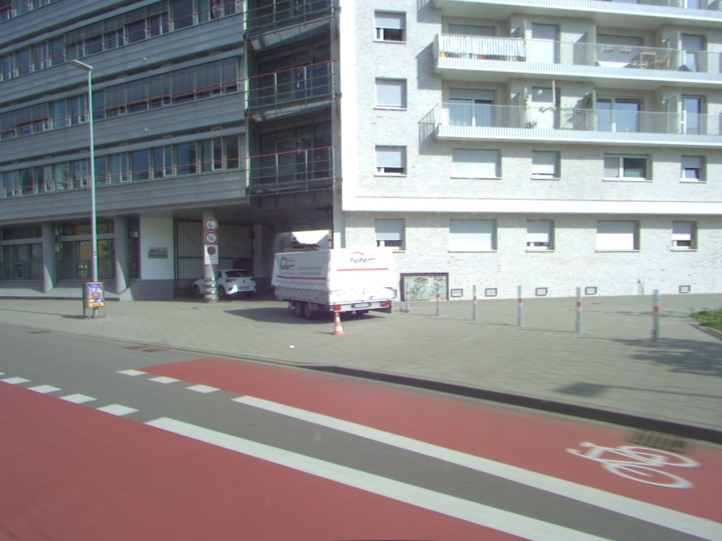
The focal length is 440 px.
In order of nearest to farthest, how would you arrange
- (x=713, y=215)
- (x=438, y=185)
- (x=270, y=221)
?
(x=438, y=185)
(x=713, y=215)
(x=270, y=221)

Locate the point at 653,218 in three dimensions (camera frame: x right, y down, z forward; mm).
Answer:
(14097, -2405, 20683)

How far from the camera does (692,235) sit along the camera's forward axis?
2108 centimetres

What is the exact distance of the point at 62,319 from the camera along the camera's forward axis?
15731 millimetres

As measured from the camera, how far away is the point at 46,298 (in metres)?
25.5

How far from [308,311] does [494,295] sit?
993 centimetres

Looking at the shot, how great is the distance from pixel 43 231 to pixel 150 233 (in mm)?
8763

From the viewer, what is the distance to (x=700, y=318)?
1252 cm

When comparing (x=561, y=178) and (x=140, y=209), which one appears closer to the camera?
(x=561, y=178)

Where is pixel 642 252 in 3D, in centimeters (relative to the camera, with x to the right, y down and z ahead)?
(1353, -85, 2064)

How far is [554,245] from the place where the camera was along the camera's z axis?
2030 centimetres

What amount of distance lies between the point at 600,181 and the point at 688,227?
558 cm

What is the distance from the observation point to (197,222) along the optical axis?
2615 centimetres

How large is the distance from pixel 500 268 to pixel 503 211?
2.51m

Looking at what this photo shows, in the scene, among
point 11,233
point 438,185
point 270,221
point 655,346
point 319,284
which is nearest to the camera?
point 655,346

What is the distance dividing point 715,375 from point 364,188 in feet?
48.7

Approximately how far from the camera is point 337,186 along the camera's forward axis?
64.2 feet

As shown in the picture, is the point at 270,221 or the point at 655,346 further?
the point at 270,221

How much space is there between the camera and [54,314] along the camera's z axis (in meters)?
17.1

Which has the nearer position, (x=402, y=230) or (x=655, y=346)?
(x=655, y=346)

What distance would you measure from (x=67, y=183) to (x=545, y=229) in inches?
1021

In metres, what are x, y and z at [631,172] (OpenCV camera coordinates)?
(12.81, -4.44, 20.41)

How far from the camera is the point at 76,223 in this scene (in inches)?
1051
